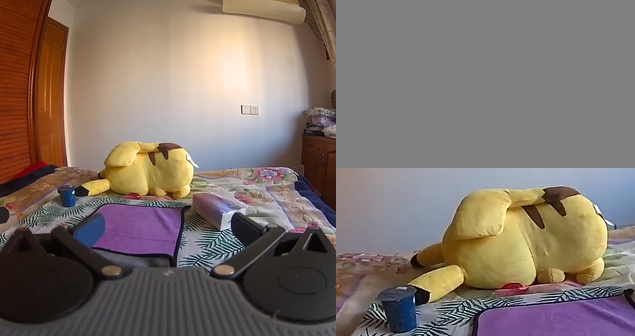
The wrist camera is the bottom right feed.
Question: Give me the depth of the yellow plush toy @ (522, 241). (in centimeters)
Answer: About 77.9 cm

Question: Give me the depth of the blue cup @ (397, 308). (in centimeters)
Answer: About 56.5 cm

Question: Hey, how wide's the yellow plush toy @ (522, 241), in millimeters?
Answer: About 215 mm

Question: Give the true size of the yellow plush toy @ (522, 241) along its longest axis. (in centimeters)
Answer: About 38.5 cm

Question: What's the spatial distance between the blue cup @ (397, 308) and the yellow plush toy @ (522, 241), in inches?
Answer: About 13.1 in

